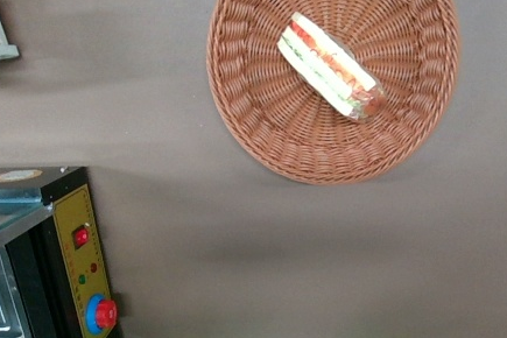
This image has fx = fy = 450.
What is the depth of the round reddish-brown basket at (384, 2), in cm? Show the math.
Physical span ≈ 28.8 cm
Opposite edges: (208, 67), (456, 67)
Span in pixels = 456 − 208 = 248 px
Distance = focal length × physical span / span in pixels = 450 × 28.8 / 248 = 52.3 cm
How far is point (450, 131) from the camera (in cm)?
60.3
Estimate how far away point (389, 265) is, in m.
0.681
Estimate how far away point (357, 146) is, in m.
0.597
